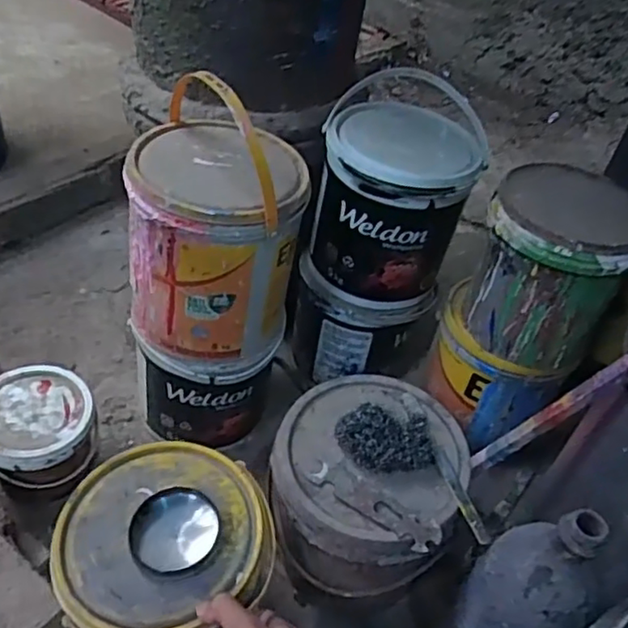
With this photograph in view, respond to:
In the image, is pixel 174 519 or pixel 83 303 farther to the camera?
pixel 83 303

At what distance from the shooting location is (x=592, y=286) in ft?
2.052

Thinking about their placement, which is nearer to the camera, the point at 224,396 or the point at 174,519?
the point at 174,519

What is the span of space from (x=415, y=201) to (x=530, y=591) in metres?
0.378

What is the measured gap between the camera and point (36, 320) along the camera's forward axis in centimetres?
96.8

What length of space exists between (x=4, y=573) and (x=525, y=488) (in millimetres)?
625

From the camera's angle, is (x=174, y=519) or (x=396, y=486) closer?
(x=174, y=519)

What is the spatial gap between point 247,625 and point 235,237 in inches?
12.49

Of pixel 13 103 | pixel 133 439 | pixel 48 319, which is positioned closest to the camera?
pixel 133 439

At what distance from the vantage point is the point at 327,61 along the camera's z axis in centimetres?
70.9

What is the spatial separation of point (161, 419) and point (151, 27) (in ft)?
1.512

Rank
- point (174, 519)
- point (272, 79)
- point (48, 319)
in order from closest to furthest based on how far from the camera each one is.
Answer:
1. point (174, 519)
2. point (272, 79)
3. point (48, 319)

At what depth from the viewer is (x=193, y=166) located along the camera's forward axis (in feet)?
1.935

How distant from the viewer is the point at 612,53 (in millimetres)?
1483

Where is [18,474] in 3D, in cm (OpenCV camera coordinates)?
(-32.0, 17.4, 67.1)

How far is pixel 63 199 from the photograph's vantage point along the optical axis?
1089 millimetres

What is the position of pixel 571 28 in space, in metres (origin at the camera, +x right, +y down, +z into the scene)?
(0.637, -0.705, 1.532)

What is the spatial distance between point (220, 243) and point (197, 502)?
8.98 inches

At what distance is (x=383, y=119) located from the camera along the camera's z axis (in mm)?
735

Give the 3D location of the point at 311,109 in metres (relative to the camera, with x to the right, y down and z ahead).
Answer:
(-0.002, -0.240, 0.727)

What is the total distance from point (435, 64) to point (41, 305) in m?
1.289

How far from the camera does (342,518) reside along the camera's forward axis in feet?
1.827

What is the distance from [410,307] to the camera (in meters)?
0.788
